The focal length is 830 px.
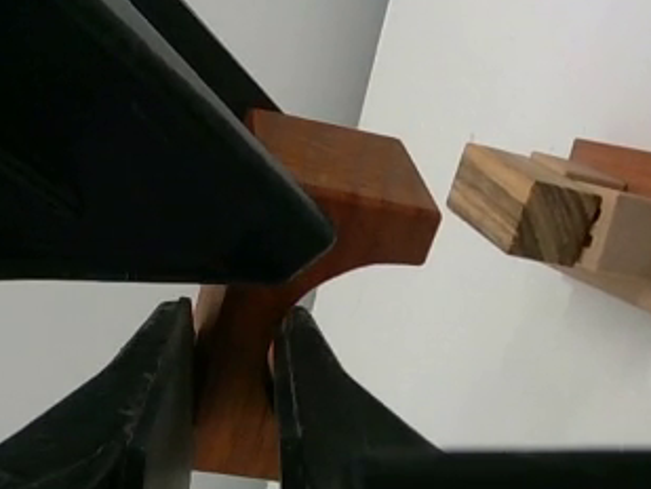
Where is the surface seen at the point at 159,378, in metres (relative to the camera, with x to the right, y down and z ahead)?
(-0.022, 0.017, 0.106)

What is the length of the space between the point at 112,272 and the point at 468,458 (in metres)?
0.084

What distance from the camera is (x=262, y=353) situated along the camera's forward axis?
5.37 inches

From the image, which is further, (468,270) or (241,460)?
(468,270)

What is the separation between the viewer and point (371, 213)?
0.126 meters

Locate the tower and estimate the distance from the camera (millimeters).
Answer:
(603,228), 306 millimeters

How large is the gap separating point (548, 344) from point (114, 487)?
34.3 cm

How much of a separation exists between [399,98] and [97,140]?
0.536 m

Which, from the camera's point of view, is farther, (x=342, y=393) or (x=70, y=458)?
(x=342, y=393)

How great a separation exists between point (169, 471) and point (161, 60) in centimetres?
5.5

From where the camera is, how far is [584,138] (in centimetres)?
40.1

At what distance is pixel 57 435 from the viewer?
3.40 inches

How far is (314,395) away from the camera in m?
0.099

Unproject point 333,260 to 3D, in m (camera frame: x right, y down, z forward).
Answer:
(0.001, 0.002, 0.130)

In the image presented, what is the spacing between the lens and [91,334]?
2.389 ft

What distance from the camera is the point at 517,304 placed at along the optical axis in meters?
0.427

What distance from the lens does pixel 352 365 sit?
609mm

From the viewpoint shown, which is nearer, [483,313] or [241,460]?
[241,460]

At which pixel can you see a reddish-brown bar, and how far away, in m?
[333, 192], 0.124 m
